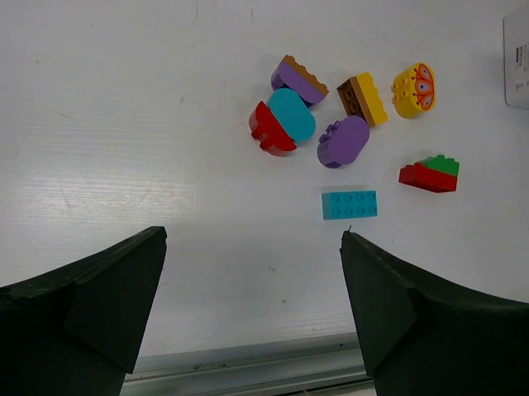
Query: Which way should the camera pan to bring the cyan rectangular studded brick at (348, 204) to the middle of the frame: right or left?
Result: right
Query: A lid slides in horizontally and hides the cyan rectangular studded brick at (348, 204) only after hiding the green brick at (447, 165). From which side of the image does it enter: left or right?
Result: right
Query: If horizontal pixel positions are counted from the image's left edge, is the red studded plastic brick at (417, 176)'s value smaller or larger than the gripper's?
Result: larger
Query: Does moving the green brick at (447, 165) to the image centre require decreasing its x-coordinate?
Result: yes
